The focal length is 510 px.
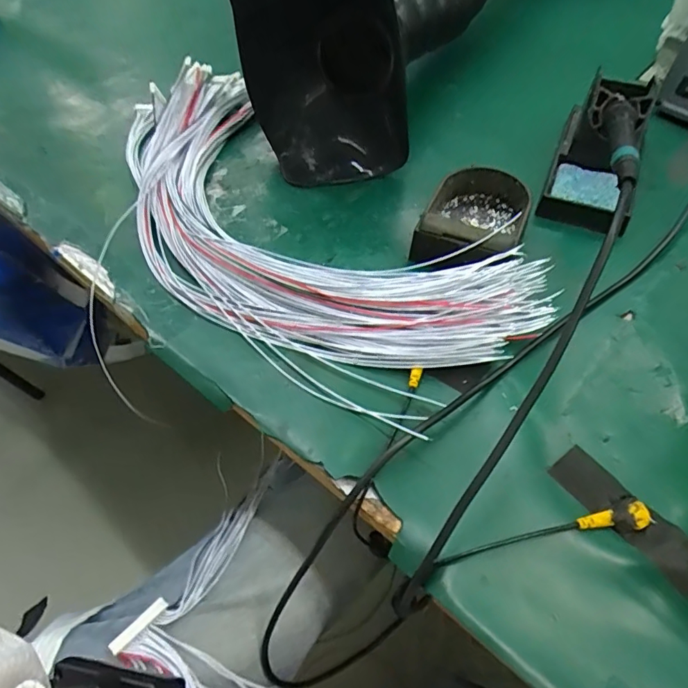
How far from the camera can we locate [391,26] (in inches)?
14.97

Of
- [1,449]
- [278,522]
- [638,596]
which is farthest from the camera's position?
[1,449]

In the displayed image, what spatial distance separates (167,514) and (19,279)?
0.84 meters

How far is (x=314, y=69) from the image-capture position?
0.44 m

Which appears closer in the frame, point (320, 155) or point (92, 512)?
point (320, 155)

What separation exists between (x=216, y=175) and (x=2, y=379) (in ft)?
3.24

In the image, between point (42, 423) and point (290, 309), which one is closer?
point (290, 309)

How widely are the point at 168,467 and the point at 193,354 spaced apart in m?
1.03

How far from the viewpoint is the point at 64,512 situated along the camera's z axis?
4.102ft

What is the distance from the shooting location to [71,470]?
4.087ft

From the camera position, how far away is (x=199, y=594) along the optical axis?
0.38 meters

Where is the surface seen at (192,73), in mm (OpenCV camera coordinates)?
(-150, -269, 505)

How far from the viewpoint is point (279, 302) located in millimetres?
369

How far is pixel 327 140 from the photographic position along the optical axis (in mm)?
456

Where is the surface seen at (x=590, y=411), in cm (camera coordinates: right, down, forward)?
(15.2, 4.2, 31.4)

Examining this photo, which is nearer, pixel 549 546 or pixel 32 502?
pixel 549 546

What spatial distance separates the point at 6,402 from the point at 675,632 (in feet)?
4.40

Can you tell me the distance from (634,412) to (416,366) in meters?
0.14

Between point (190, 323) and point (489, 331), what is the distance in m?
0.21

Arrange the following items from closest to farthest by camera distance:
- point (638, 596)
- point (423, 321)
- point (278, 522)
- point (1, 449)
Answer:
point (638, 596) → point (423, 321) → point (278, 522) → point (1, 449)

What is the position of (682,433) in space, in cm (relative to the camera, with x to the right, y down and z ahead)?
(20.7, 5.5, 31.0)

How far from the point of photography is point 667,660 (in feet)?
0.78

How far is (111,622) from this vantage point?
381mm
